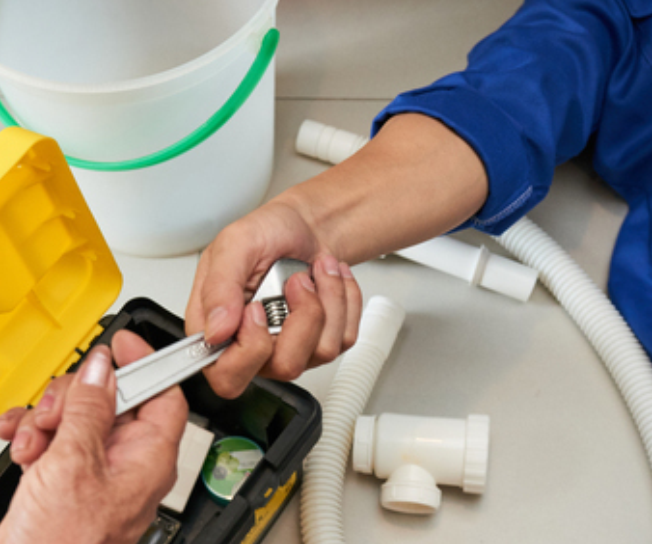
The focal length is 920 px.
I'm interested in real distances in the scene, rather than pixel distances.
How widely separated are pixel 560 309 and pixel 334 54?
1.54ft

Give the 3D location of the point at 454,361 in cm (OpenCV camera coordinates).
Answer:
(14, 10, 99)

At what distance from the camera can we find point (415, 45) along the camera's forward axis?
125cm

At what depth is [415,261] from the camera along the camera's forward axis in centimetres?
104

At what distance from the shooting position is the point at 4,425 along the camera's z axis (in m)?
0.61

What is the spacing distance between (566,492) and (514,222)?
280 mm

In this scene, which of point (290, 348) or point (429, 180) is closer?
point (290, 348)

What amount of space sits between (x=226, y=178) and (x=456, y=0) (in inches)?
19.3

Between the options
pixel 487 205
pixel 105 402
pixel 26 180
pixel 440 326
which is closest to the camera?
pixel 105 402

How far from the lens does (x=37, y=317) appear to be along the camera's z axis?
778mm

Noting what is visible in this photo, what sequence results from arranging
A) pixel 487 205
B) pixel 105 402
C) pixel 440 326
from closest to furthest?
pixel 105 402 → pixel 487 205 → pixel 440 326

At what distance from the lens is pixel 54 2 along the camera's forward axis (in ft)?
3.37

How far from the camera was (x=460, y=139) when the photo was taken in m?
0.81

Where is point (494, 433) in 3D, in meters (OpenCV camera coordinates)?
(0.18, 0.17, 0.94)

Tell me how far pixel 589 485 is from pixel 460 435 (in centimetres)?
15

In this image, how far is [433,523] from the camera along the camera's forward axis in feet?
2.91

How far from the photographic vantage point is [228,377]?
65 cm

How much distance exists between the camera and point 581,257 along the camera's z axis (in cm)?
106

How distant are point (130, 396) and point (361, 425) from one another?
317 millimetres

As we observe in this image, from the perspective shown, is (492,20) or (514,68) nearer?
(514,68)

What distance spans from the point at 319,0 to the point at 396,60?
5.9 inches

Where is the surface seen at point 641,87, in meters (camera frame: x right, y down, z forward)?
(0.32, -0.19, 0.93)

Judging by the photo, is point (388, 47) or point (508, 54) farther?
point (388, 47)
